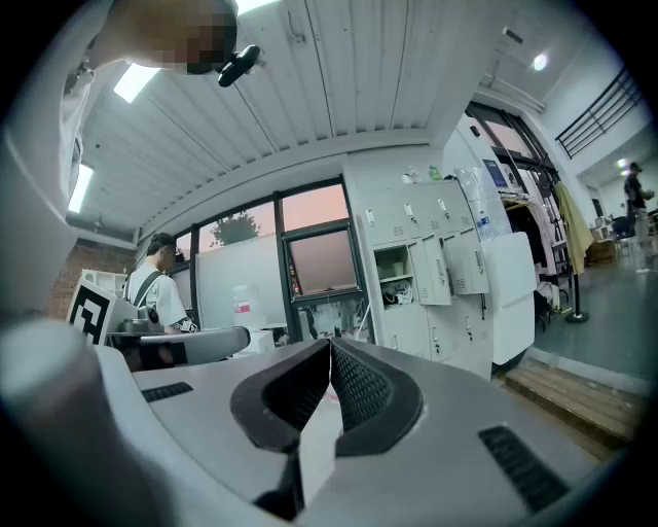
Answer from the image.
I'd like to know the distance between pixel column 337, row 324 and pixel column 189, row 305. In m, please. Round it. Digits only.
2.5
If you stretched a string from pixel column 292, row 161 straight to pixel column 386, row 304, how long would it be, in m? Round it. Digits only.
1.9
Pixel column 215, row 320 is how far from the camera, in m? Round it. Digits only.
2.0
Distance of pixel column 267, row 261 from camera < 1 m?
No.
